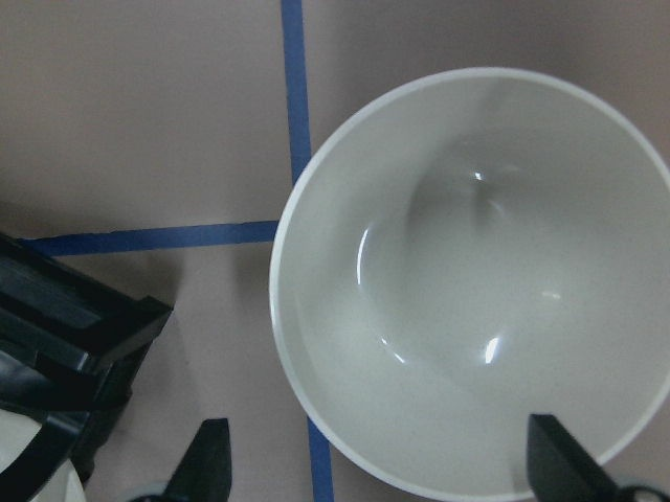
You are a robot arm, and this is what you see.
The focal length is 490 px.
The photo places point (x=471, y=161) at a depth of 8.9in.
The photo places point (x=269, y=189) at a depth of 9.3in.
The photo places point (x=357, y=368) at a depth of 8.5in.
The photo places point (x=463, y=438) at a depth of 7.8in.
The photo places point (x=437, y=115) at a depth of 7.4in.
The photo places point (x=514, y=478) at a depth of 7.0in.
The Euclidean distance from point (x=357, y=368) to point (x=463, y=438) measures 2.0in.
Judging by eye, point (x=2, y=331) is 6.3in from the camera.
